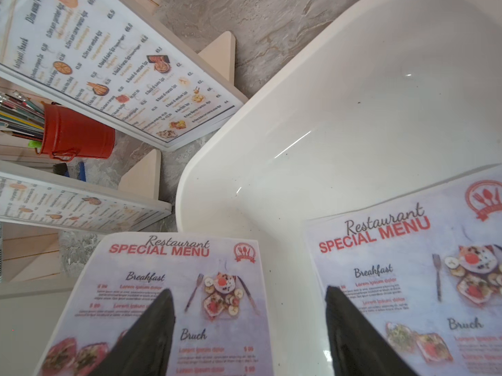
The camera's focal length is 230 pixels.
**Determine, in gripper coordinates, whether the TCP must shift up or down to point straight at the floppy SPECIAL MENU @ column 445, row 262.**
down

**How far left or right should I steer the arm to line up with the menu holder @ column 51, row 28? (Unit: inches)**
left by 6.4 inches

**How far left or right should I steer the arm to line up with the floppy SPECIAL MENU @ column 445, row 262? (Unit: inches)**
right by 5.1 inches

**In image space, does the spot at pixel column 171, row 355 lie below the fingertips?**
yes

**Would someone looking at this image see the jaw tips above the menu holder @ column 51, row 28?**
no

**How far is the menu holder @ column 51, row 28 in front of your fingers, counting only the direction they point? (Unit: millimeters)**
148 millimeters

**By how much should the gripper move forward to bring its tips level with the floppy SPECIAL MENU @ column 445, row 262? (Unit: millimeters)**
51 millimeters

